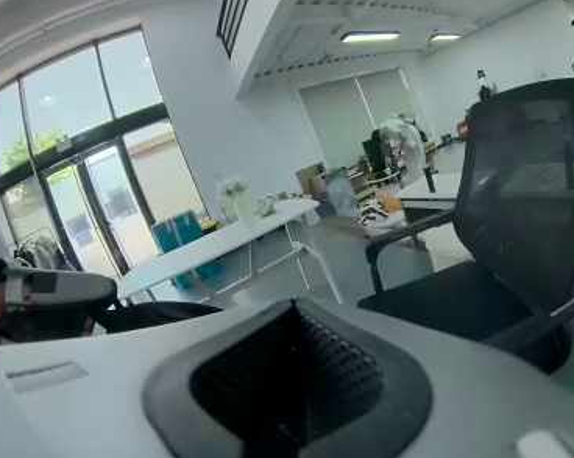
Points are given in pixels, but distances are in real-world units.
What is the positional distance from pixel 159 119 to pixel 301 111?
105.73 inches

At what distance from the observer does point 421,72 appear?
4.527 metres

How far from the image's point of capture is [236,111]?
3.854 metres

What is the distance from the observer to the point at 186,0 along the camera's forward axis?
3004 mm

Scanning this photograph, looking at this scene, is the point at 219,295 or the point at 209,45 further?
the point at 209,45

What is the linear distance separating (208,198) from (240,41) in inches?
101.62

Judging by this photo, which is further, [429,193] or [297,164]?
[297,164]

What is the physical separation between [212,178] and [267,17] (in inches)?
107.58

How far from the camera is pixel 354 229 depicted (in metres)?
2.769

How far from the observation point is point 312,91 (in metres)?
4.308

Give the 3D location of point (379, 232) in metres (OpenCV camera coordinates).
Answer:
(0.873, 0.053, 2.158)

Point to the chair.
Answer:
(534,201)

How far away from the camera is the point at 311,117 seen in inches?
172.76

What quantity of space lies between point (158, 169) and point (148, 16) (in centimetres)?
291.5

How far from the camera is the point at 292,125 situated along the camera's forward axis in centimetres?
424.3

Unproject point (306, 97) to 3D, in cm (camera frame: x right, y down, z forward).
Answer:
(38.6, -264.8, 428.4)

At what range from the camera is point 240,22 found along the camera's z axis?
7.496ft

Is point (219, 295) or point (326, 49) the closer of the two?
point (219, 295)
